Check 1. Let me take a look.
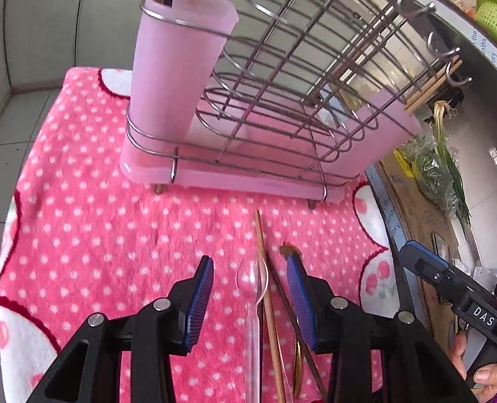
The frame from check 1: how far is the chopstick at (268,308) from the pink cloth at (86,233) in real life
About 177 mm

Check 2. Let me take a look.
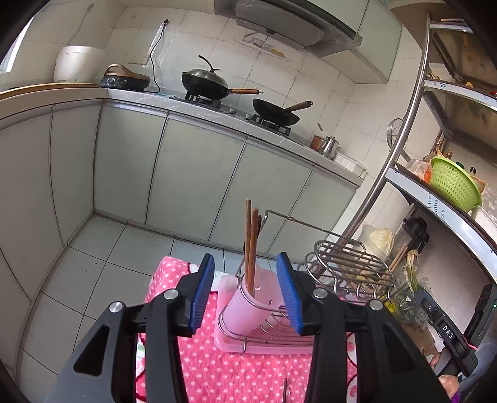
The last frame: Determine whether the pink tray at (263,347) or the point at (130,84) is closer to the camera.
The pink tray at (263,347)

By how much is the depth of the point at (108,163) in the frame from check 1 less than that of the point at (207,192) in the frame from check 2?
779 mm

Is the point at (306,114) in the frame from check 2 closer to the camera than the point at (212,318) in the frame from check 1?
Nope

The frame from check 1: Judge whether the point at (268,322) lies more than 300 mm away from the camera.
Nope

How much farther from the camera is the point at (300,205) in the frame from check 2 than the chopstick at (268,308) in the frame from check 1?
893 mm

